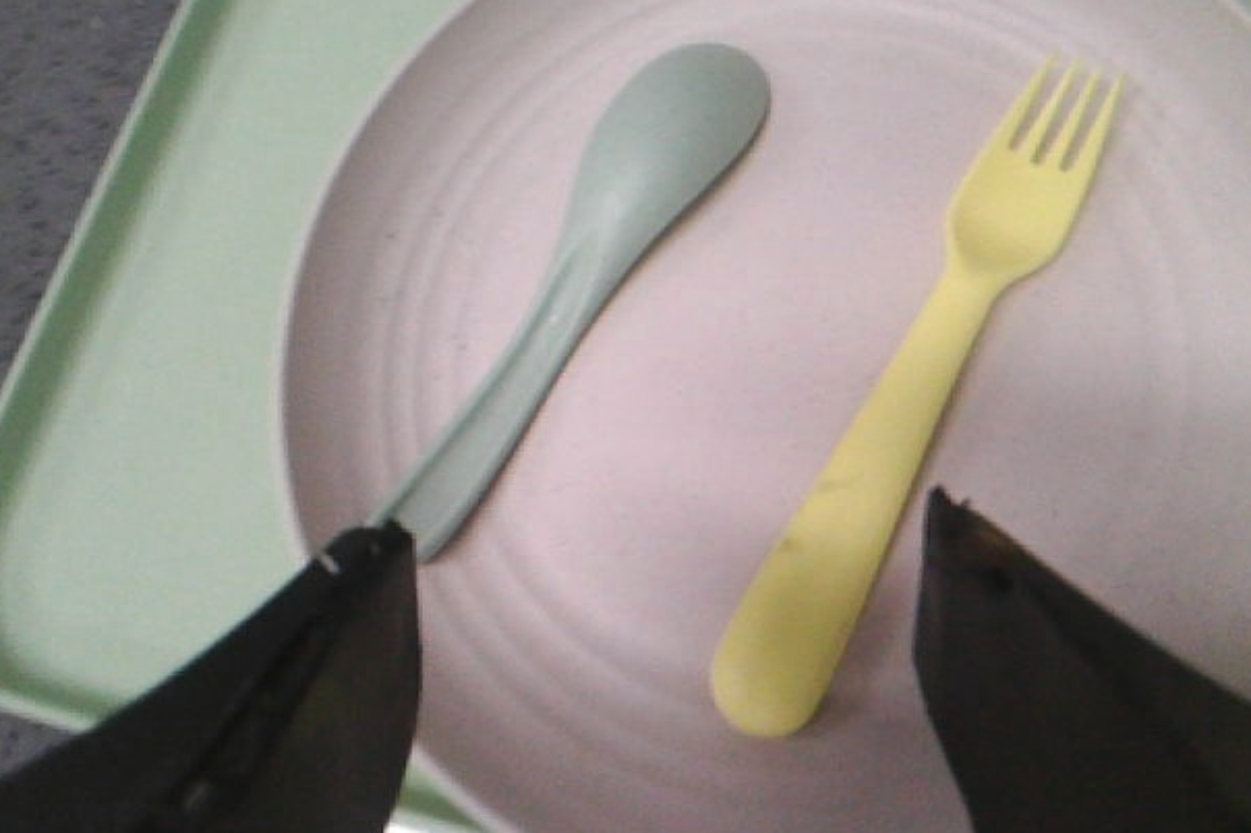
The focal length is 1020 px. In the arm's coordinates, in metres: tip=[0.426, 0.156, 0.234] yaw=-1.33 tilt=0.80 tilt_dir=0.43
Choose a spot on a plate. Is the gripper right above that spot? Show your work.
Plate: at (1129, 421)
Spot straight below the gripper: (761, 670)
Gap right in the image ~ 0.080 m
Gap up in the image ~ 0.048 m
Image right, in the arm's axes = (cos(yaw), sin(yaw)) = (cos(-1.33), sin(-1.33)) = (0.238, -0.971)
Image up, in the arm's axes = (-sin(yaw), cos(yaw)) = (0.971, 0.238)
Move = gap right * image right + gap up * image up = 0.080 * (0.238, -0.971) + 0.048 * (0.971, 0.238) = (0.066, -0.066) m
New position = tip + move = (0.426, 0.156) + (0.066, -0.066) = (0.492, 0.090) m
Length of the move = sqrt(0.066**2 + (-0.066)**2) = 0.093 m
Lined up (within 0.02 m)? 0.093 >= 0.02, so no
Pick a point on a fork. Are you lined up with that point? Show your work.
Fork: at (1017, 195)
Spot straight below the gripper: (761, 670)
Gap right in the image ~ 0.065 m
Gap up in the image ~ 0.099 m
Image right, in the arm's axes = (cos(yaw), sin(yaw)) = (cos(-1.33), sin(-1.33)) = (0.238, -0.971)
Image up, in the arm's axes = (-sin(yaw), cos(yaw)) = (0.971, 0.238)
Move = gap right * image right + gap up * image up = 0.065 * (0.238, -0.971) + 0.099 * (0.971, 0.238) = (0.112, -0.040) m
New position = tip + move = (0.426, 0.156) + (0.112, -0.040) = (0.538, 0.116) m
Length of the move = sqrt(0.112**2 + (-0.040)**2) = 0.119 m
Lined up (within 0.02 m)? 0.119 >= 0.02, so no
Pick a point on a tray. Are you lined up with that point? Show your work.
Tray: at (139, 527)
Spot straight below the gripper: (761, 670)
Gap right in the image ~ -0.148 m
Gap up in the image ~ 0.039 m
Image right, in the arm's axes = (cos(yaw), sin(yaw)) = (cos(-1.33), sin(-1.33)) = (0.238, -0.971)
Image up, in the arm's axes = (-sin(yaw), cos(yaw)) = (0.971, 0.238)
Move = gap right * image right + gap up * image up = -0.148 * (0.238, -0.971) + 0.039 * (0.971, 0.238) = (0.003, 0.153) m
New position = tip + move = (0.426, 0.156) + (0.003, 0.153) = (0.429, 0.309) m
Length of the move = sqrt(0.003**2 + 0.153**2) = 0.153 m
Lined up (within 0.02 m)? 0.153 >= 0.02, so no
